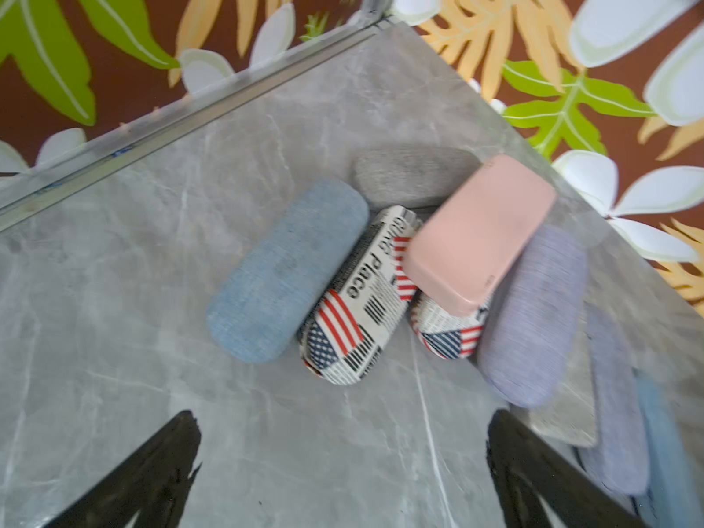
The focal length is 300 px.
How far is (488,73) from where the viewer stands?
1.486ft

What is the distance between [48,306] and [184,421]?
6.85 inches

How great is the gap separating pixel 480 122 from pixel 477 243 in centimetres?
26.2

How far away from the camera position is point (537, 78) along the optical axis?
0.423m

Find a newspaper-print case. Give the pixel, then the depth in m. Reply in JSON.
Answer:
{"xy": [356, 311], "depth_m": 0.222}

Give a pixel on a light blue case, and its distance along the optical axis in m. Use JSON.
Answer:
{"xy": [287, 270], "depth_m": 0.211}

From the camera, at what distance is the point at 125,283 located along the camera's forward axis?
0.202 m

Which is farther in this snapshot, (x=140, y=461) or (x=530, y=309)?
(x=530, y=309)

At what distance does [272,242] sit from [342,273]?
0.192 ft

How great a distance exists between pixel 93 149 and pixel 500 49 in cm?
51.4

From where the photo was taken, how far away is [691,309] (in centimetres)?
44.7

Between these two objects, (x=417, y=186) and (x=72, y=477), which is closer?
(x=72, y=477)

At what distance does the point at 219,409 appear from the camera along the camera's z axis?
198 mm

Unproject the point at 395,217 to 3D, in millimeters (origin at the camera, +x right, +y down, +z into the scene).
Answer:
(39, -39, 268)

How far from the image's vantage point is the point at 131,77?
0.822ft

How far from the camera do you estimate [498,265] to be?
23.3 cm

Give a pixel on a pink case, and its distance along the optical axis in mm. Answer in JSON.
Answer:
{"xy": [479, 228], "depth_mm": 247}

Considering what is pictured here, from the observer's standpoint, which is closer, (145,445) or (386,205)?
(145,445)

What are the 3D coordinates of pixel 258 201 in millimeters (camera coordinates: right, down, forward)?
(-84, -52, 260)

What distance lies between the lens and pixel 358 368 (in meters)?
0.219
